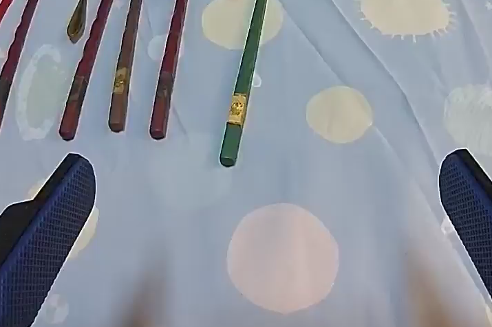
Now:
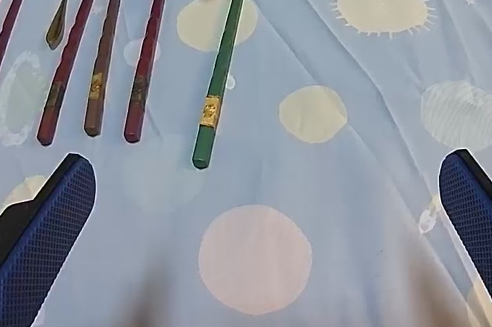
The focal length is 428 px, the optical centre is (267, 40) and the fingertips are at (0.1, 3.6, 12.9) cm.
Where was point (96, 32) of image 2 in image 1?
[119, 27]
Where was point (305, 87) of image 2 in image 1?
[331, 88]
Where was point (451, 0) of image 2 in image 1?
[471, 5]
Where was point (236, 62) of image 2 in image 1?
[262, 60]
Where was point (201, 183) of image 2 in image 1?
[229, 180]
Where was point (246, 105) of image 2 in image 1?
[273, 104]
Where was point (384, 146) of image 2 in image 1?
[409, 148]
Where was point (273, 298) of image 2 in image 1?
[301, 296]
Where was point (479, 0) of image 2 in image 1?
out of view
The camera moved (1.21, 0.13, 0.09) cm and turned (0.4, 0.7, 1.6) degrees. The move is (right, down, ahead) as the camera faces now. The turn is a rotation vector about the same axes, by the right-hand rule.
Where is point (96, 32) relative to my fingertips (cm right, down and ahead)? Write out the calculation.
In image 1: (119, 27)
Lens distortion: too large to triangulate
Depth ≈ 26.4 cm
Right of the camera ≈ -11.2 cm
Down from the camera ≈ -0.5 cm
Offset = (right, down, depth) - fingertips = (-11.2, -0.5, 26.4) - (0.1, 3.6, 12.9) = (-11.3, -4.1, 13.5) cm
If I closed now, would that point be between the fingertips? no
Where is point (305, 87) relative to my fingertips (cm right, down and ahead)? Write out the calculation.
In image 1: (331, 88)
Lens distortion: small
With the camera's turn undone = (331, 88) rotated by (-0.4, -0.7, -1.6) degrees = (327, 89)
Shift in x = 327 - 305 = 22 px
Pixels from centre = 327 - 267 = 60 px
Depth = (focal length × move right - pixels from centre × move ahead) / shift = (428 × 1.21 - 60 × 0.09) / 22 = (517.88 - 5.4) / 22 = 512.48 / 22 = 23.3 cm
Right of the camera = (x - centre x) × depth / focal length = (305 - 267) × 23.3 / 428 = 2.1 cm
Down from the camera = (y - centre y) × depth / focal length = (87 - 40) × 23.3 / 428 = 2.6 cm
Offset = (right, down, depth) - fingertips = (2.1, 2.6, 23.3) - (0.1, 3.6, 12.9) = (2.0, -1.0, 10.4) cm
If I closed now, would that point be between the fingertips? no
